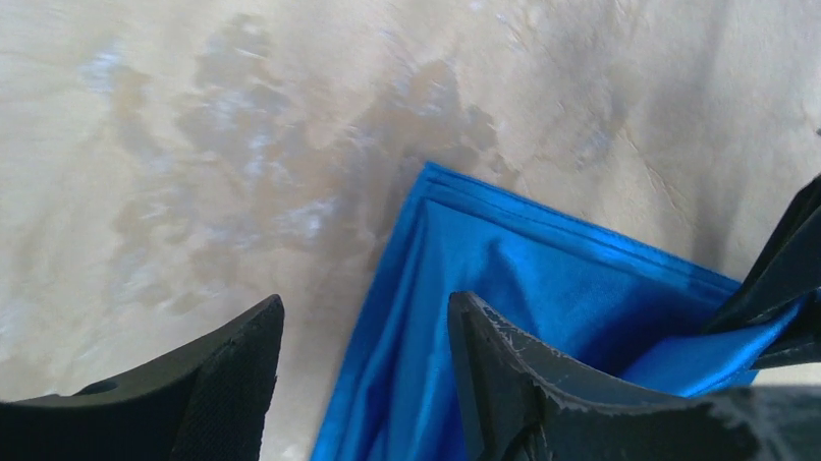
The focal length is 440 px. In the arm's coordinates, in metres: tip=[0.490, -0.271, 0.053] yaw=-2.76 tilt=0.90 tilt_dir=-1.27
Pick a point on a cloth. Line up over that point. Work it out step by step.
Cloth: pixel (609, 297)
Spot straight below the gripper: (367, 292)
Offset right in the picture ≈ 0.111 m
Offset up in the picture ≈ -0.003 m
Picture right, in the arm's axes = (cos(yaw), sin(yaw)) = (cos(-2.76), sin(-2.76)) = (-0.928, -0.372)
Picture up, in the arm's axes = (-sin(yaw), cos(yaw)) = (0.372, -0.928)
Move = offset right · picture right + offset up · picture up = 0.111 · (-0.928, -0.372) + (-0.003) · (0.372, -0.928) = (-0.104, -0.039) m
Goal = tip + move = (0.490, -0.271) + (-0.104, -0.039) = (0.386, -0.310) m
Length of the move = √((-0.104)² + (-0.039)²) = 0.111 m
Lined up already (within 0.02 m)? 0.111 ≥ 0.02, so no
